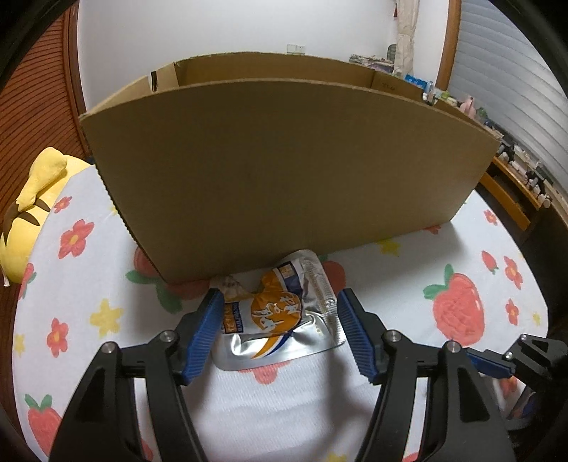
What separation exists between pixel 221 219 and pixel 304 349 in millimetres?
89

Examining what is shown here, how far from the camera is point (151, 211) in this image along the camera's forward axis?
86 mm

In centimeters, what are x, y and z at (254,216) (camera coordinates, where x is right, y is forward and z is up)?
(-1.4, 10.8, 1.0)

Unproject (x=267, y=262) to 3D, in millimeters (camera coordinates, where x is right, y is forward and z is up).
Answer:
(-11, 147, -18)

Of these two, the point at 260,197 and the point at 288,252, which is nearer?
the point at 260,197

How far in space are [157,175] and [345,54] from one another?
90.69 inches

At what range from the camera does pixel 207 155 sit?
73 millimetres

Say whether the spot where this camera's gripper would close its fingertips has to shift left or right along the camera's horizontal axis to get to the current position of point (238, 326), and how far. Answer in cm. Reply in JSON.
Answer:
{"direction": "left", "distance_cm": 2.6}

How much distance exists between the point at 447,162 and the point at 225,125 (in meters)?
0.144

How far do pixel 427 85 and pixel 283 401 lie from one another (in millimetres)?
2106

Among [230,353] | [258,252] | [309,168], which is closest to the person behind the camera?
[309,168]

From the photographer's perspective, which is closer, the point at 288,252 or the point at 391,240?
the point at 288,252

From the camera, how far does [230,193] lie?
0.092 m

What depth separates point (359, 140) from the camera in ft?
0.282

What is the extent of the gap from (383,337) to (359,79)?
35.1 centimetres

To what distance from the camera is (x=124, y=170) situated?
6.5 centimetres

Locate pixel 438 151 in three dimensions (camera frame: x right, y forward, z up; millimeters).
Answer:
(98, 104, 53)

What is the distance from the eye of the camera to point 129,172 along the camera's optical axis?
0.067m

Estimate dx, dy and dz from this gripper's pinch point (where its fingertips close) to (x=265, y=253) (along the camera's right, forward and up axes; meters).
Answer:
(-0.011, 0.007, 0.024)

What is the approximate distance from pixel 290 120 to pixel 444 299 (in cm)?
18.3

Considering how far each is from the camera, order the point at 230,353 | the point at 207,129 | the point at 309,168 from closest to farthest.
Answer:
the point at 207,129, the point at 309,168, the point at 230,353

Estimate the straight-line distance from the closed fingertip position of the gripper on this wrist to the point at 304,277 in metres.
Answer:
0.017

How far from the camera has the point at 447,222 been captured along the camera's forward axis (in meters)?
0.209

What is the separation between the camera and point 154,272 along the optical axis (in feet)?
0.468

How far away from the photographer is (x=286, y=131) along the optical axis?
75 mm

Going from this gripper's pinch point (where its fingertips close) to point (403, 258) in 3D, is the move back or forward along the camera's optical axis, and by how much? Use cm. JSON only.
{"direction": "forward", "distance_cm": 3.9}

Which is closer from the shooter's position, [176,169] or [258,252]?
[176,169]
